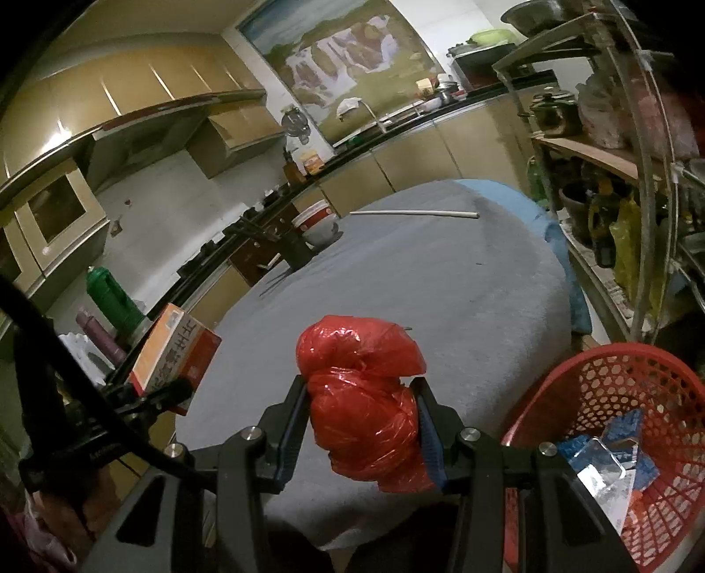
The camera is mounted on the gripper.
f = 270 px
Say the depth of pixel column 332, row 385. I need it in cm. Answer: About 10cm.
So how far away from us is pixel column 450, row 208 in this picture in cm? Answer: About 44cm.
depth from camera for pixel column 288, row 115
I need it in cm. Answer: About 169cm.
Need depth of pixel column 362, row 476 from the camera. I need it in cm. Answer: About 9cm.
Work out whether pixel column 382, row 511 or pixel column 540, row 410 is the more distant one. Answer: Pixel column 540, row 410.
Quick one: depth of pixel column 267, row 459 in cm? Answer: About 7cm.
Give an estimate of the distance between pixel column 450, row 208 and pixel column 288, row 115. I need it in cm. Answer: About 198cm.
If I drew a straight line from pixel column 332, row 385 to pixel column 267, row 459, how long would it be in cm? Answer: About 4cm.
